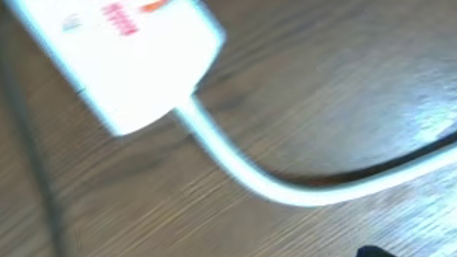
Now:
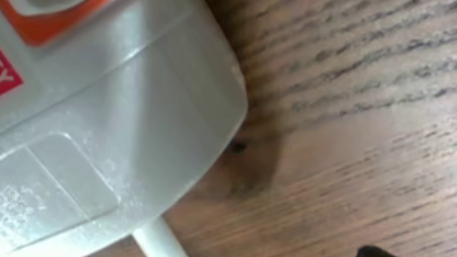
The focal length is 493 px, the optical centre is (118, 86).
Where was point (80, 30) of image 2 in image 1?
[158, 9]
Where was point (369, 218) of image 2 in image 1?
[295, 109]
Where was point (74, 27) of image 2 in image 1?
[156, 8]
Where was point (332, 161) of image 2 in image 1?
[269, 79]
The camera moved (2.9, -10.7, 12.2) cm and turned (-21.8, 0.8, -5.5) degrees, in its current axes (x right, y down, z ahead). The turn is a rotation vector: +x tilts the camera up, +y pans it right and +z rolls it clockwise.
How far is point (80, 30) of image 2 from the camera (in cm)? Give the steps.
Match in image 1: (158, 9)
Lens distortion: small
With the camera's turn undone = (158, 9) rotated by (21.8, -0.8, 5.5) degrees = (175, -201)
Disparity in y = -201 − 30 = -231 px
Pixels from centre = -201 − 86 = -287 px
Depth = (focal length × move down − pixels from centre × move ahead) ÷ disparity = (493 × (-10.7) − (-287) × 12.2) ÷ (-231) = (-5275.1 − (-3501.4)) ÷ (-231) = -1773.7 ÷ (-231) = 7.7 cm
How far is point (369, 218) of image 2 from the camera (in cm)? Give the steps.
Match in image 1: (295, 109)
Lens distortion: small
With the camera's turn undone = (295, 109) rotated by (21.8, -0.8, 5.5) degrees = (302, -66)
Disparity in y = -66 − 218 = -284 px
Pixels from centre = -66 − 86 = -152 px
Depth = (focal length × move down − pixels from centre × move ahead) ÷ disparity = (493 × (-10.7) − (-152) × 12.2) ÷ (-284) = (-5275.1 − (-1854.4)) ÷ (-284) = -3420.7 ÷ (-284) = 12.0 cm
